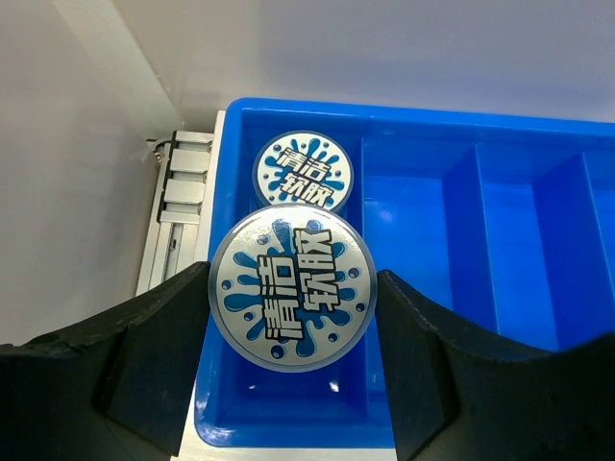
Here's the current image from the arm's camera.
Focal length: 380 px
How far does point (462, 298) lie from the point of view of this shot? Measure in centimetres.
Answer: 27.2 cm
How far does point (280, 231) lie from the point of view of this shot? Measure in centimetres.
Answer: 13.8 cm
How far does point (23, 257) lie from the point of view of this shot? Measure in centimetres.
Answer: 18.7 cm
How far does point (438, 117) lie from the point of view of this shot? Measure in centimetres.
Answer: 24.5 cm
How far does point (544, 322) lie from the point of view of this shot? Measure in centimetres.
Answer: 28.9 cm
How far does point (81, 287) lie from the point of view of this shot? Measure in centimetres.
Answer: 24.2 cm
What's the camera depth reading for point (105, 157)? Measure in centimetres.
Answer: 26.7 cm
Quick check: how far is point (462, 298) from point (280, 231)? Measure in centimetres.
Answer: 18.7 cm
